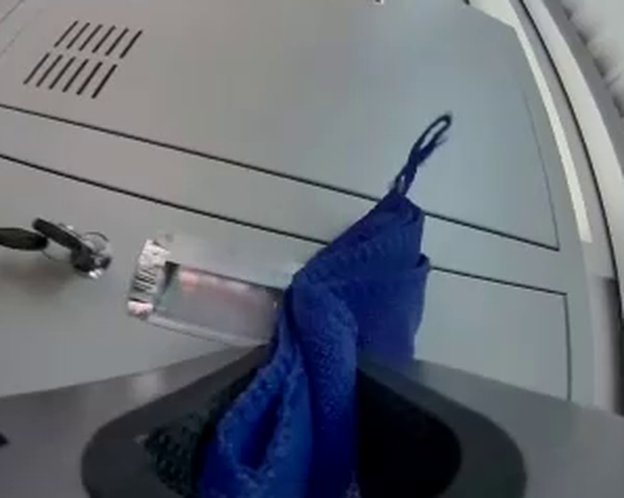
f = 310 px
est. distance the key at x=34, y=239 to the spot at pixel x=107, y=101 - 9.6 cm
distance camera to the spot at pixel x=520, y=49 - 26.5 cm
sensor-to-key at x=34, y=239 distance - 10.0 cm
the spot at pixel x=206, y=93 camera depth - 16.5 cm
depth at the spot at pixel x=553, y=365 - 16.4 cm
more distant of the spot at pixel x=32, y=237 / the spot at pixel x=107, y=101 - The spot at pixel x=107, y=101
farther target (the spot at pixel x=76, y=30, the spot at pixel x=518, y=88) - The spot at pixel x=518, y=88
